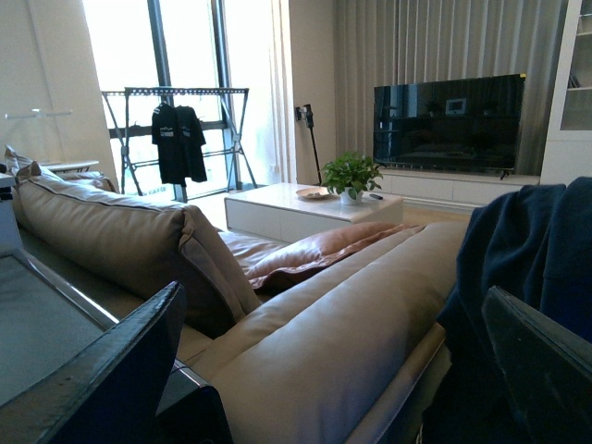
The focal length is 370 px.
the spot at pixel (x=350, y=337) to the spot at pixel (x=99, y=367) depth separation: 44.8 centimetres
depth excess of the pink cushion at pixel (x=314, y=254) over the tan sofa at pixel (x=333, y=324): 44.8 centimetres
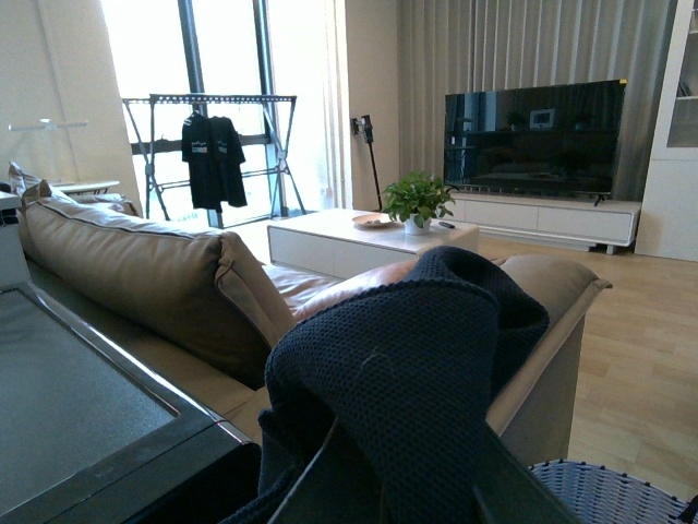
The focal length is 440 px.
depth excess of the tan leather sofa at pixel (x=165, y=283) over the spot at pixel (x=465, y=455): 57.2 centimetres
